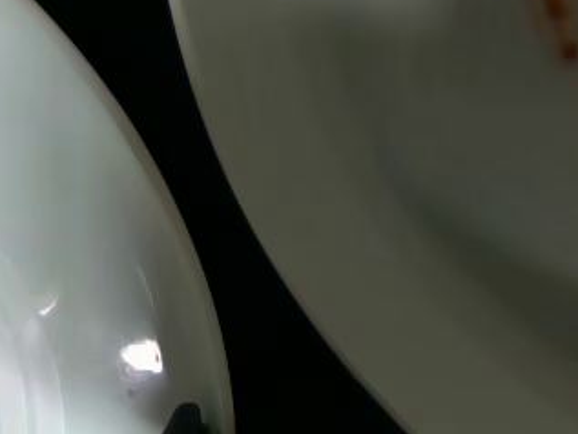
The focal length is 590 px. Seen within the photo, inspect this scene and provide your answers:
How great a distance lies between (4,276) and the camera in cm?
9.0

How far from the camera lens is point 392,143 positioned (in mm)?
82

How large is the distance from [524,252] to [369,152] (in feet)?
0.08

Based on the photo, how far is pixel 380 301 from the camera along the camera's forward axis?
0.08 metres

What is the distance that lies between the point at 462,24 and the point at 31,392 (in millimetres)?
86

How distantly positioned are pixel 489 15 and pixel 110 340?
7.0cm

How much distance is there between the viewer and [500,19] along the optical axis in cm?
7.8

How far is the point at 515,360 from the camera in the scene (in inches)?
3.16

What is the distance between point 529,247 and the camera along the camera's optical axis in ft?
0.27

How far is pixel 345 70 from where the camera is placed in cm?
8.0

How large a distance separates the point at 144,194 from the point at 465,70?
46mm

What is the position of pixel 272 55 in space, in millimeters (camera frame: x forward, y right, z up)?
(77, -2, 21)

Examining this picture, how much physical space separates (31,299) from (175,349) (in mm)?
25

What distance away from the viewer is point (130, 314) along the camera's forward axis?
89mm

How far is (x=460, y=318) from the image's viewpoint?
8.0cm

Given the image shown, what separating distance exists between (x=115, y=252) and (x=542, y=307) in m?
0.06

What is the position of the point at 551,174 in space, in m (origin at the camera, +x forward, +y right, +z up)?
(0.081, 0.033, 0.005)

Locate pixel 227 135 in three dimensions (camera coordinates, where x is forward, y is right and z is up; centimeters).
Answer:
(7.7, -0.8, 1.1)
